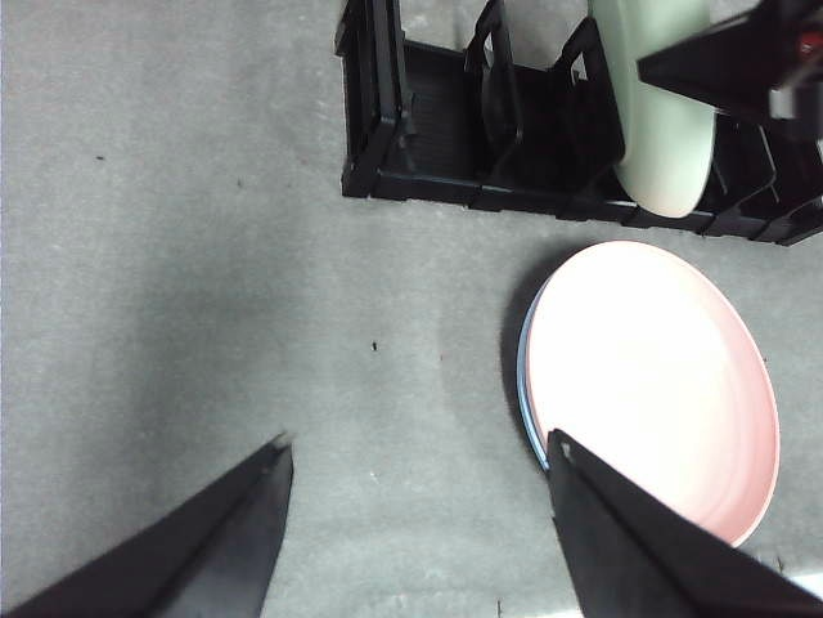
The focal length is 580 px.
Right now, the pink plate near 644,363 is 32 cm from the gripper tips.
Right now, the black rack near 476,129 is 32 cm from the gripper tips.
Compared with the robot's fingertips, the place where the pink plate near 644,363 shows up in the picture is higher.
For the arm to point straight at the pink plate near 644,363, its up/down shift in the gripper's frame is 11 cm down.
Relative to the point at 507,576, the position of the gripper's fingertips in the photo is higher.
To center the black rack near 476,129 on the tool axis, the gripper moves 4 cm right and 5 cm up.
